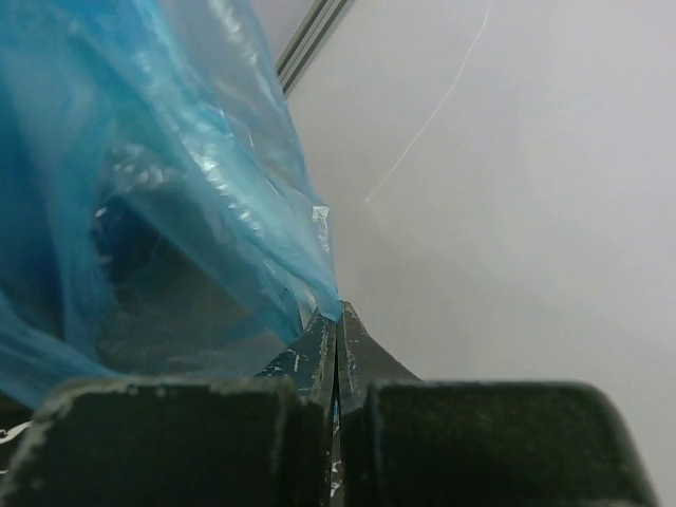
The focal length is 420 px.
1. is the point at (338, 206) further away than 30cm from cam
Yes.
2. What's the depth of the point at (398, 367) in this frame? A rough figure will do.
Approx. 9cm.
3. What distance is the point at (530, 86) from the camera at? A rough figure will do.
Approx. 42cm.
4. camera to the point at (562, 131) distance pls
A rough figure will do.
Approx. 41cm.
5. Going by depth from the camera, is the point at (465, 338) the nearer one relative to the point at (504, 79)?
No.
